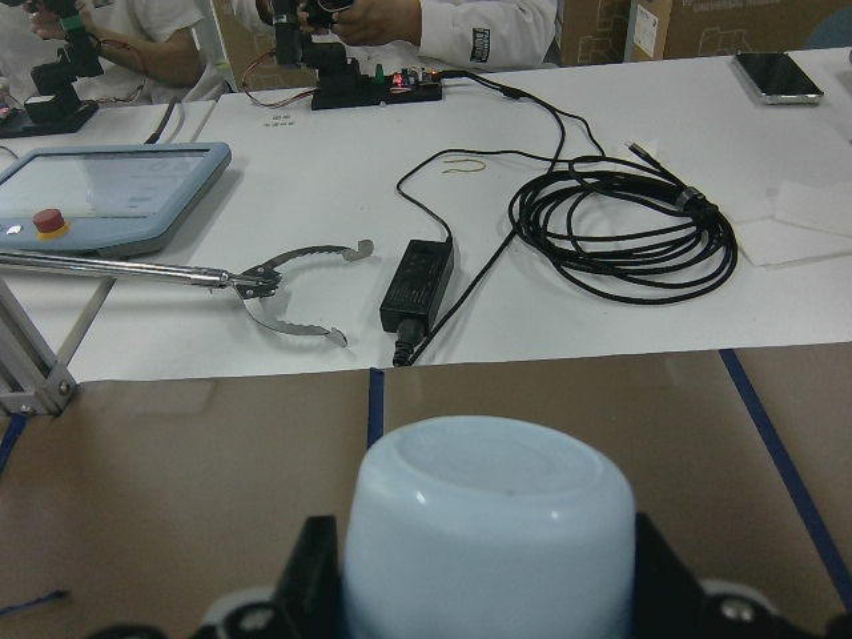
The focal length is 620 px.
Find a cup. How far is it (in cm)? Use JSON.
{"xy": [493, 522], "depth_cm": 11.8}
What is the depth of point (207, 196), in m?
0.772
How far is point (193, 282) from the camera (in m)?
0.609
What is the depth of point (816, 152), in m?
0.738
